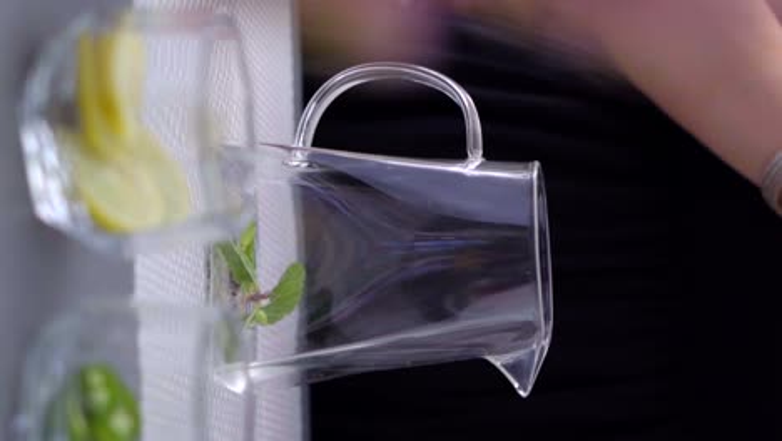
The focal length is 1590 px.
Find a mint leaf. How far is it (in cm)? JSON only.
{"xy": [281, 298], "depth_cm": 93.9}
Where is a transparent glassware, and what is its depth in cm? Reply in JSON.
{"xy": [398, 251], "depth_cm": 93.4}
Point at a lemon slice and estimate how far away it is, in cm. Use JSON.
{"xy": [91, 101], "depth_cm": 68.9}
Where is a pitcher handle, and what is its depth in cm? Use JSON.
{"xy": [390, 74], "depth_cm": 97.4}
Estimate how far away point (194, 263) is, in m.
0.920
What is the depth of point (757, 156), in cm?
111.7
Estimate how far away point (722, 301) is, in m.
1.271
